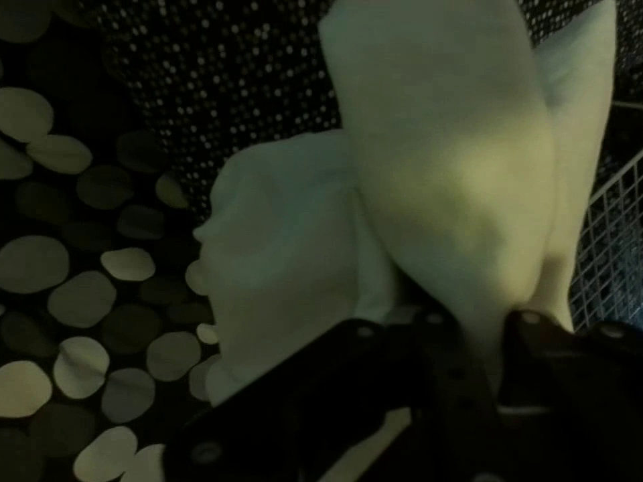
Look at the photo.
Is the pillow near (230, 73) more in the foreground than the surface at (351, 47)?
No.
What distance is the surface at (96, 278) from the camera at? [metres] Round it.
0.44 m.
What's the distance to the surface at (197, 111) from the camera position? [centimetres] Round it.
33 cm.
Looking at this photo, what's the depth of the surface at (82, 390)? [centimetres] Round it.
46 cm.
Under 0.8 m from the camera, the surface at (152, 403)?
Yes.
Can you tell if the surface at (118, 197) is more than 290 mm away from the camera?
Yes.
